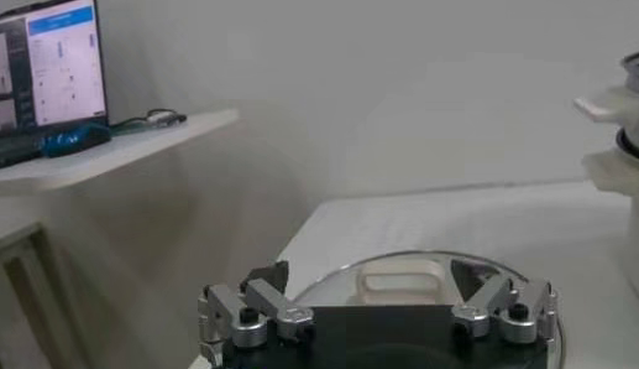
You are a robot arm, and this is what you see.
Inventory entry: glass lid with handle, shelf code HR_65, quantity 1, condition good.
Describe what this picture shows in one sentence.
A black and silver gripper is in front of a round clear lid with a cream handle on a white table, with a laptop on a white shelf to the left.
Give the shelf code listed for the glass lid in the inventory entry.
HR_65
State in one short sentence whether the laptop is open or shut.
The laptop is open.
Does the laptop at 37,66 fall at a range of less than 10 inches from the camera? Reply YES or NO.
NO
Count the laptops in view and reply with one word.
One
